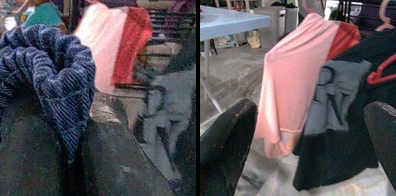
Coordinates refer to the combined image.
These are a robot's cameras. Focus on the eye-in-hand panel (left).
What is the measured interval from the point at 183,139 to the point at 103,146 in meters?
0.750

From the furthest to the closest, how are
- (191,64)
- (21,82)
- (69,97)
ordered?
(191,64), (21,82), (69,97)

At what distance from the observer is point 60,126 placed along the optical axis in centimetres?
7.1

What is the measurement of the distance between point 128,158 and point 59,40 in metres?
0.041

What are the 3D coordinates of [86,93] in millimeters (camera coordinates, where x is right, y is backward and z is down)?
(-3, -74, -1)

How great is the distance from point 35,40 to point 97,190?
5.2 cm

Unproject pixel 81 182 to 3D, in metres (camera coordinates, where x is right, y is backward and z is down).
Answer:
(-0.004, -0.072, 0.017)

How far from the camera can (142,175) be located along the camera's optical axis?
65mm

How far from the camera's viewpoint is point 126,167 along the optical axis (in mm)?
65

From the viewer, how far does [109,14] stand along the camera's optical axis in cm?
80.5

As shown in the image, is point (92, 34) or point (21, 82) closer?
point (21, 82)

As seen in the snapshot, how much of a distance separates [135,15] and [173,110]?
0.280m

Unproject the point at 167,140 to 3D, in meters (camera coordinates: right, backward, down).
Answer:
(0.141, -0.754, 0.088)

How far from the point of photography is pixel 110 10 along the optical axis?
811mm

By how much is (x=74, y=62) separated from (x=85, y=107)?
0.013m

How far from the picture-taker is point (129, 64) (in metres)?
0.854

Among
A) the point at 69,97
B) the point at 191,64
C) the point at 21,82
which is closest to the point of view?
the point at 69,97

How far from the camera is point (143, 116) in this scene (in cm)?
68.1

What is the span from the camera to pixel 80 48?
89 millimetres

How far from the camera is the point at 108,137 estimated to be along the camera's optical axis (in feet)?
0.233

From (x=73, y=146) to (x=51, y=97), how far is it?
0.037 ft
